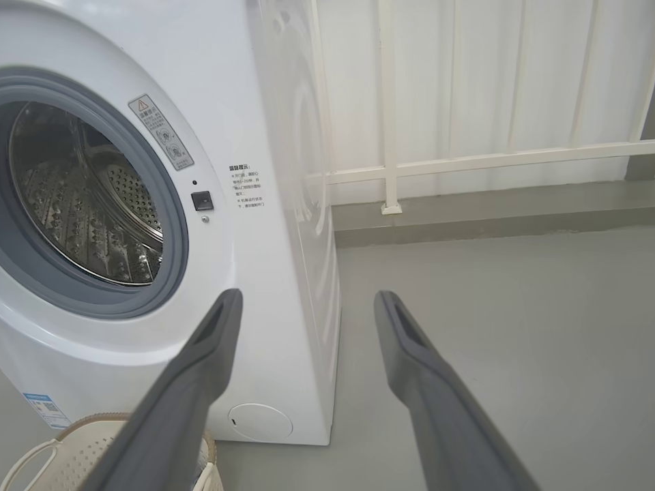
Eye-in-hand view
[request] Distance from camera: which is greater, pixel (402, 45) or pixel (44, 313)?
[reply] pixel (402, 45)
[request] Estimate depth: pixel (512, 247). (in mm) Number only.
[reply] 1120
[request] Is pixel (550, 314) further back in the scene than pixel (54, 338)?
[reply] Yes.
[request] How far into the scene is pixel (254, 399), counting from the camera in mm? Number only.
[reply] 503
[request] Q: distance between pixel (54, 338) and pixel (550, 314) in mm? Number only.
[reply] 1032
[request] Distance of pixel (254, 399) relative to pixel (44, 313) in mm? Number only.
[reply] 366
